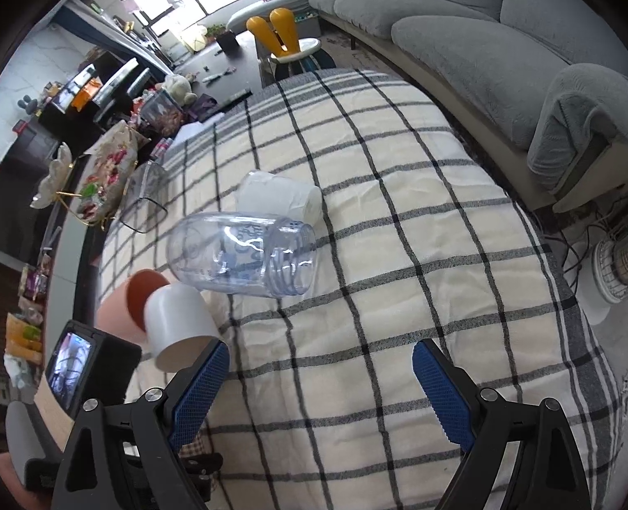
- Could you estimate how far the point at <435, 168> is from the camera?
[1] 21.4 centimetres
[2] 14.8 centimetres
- [1]
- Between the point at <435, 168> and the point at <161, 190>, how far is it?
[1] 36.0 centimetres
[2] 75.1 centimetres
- [1]
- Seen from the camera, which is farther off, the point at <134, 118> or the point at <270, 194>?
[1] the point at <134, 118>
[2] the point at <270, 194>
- [1]
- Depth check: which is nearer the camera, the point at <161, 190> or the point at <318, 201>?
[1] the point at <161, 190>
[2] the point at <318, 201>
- [2]
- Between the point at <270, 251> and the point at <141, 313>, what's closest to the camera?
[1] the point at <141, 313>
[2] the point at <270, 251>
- [2]
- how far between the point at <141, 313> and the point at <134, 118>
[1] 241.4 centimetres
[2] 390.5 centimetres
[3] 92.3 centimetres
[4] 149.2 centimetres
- [3]
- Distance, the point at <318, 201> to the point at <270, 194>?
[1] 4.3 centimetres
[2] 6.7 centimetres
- [1]
